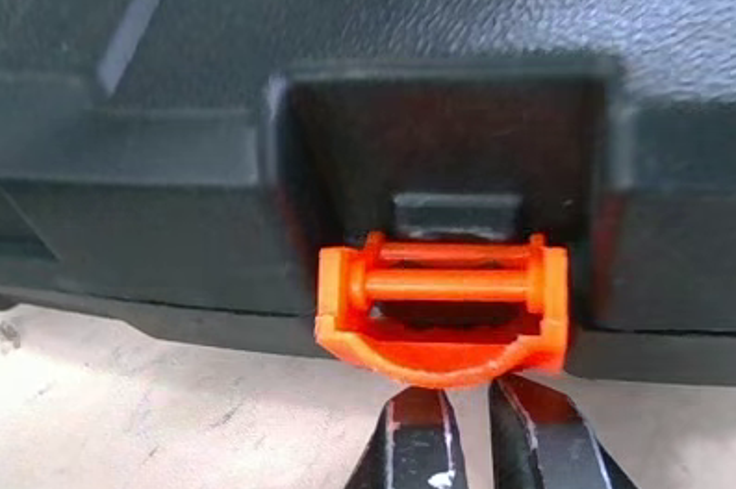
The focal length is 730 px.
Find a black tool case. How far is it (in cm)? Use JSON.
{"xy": [104, 93], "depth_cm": 8.0}
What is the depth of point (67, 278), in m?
0.104
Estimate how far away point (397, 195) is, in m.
0.083
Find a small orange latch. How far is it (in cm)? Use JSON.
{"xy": [377, 275], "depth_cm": 8.0}
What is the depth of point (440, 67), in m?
0.072
